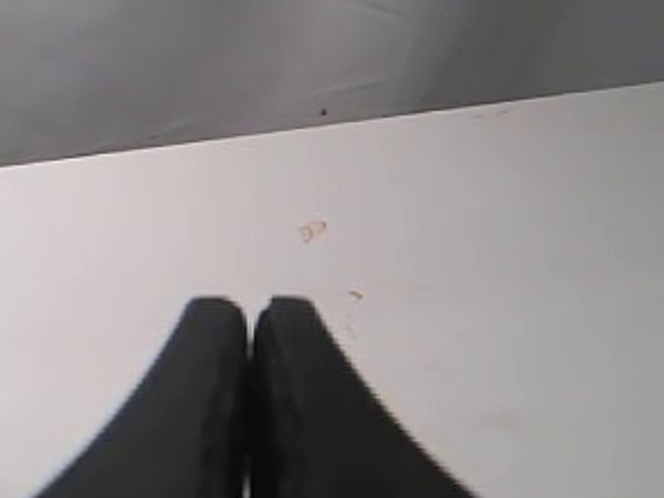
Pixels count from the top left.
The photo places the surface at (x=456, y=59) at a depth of 100.8 centimetres.
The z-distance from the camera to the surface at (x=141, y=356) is 50.2 centimetres.
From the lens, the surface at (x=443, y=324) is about 50.5 centimetres away.
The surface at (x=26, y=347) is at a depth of 51.6 centimetres.
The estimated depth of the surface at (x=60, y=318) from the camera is 53.5 centimetres.
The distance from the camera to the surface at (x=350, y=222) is 59.2 centimetres.
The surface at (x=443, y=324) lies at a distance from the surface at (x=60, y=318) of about 18.1 centimetres.
